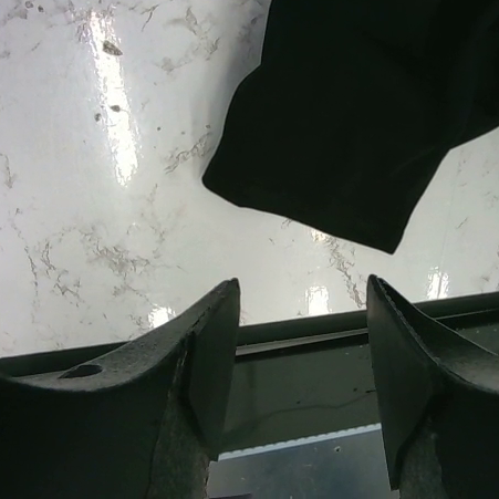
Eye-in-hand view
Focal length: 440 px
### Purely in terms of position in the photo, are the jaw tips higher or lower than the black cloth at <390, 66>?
Lower.

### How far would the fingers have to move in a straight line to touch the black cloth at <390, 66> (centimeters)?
Approx. 15.3 centimetres.

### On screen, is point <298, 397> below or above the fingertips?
Below.

